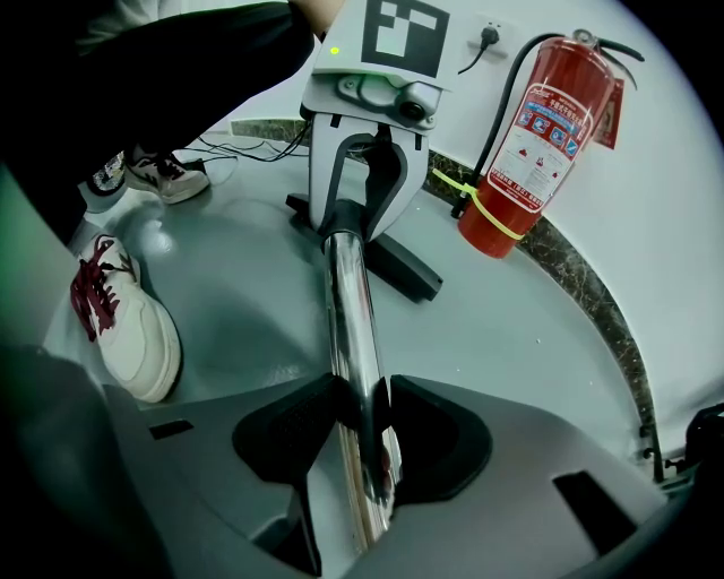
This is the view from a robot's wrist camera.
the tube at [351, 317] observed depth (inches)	4
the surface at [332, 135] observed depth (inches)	4
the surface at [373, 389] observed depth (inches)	4
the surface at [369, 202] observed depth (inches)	7
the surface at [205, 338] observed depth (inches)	6
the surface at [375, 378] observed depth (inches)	4
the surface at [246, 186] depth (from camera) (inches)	12
